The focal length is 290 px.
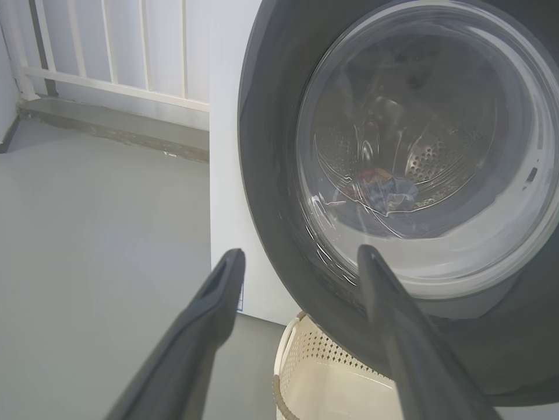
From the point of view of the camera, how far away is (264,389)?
0.522m

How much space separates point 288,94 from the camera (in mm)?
378

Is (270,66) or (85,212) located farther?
(85,212)

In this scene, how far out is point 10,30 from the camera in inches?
43.03

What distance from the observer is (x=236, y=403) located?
497 millimetres

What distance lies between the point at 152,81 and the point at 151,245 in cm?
73.1

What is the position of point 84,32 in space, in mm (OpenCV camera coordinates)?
(-757, -691, 1126)

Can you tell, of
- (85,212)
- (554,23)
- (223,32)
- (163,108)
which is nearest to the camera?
(554,23)

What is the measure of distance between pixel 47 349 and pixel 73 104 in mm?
1219

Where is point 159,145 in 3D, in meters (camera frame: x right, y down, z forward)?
(-0.486, -0.261, 1.200)

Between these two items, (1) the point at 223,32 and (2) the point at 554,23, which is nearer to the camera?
(2) the point at 554,23

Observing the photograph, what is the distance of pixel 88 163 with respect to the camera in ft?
3.687

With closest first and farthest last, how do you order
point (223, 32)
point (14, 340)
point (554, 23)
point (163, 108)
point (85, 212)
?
point (554, 23) < point (223, 32) < point (14, 340) < point (85, 212) < point (163, 108)

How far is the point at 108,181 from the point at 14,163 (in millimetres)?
373

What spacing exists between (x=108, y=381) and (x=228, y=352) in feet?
0.677

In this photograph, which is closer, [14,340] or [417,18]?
[417,18]

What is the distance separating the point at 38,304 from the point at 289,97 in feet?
2.233

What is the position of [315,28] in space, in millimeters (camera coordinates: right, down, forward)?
(43, -217, 328)

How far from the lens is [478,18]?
0.284m

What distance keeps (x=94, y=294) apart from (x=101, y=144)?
2.689 feet

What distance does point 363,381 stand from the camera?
21.88 inches

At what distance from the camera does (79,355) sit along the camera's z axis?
0.546 meters

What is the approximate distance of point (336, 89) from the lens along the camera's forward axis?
390 mm
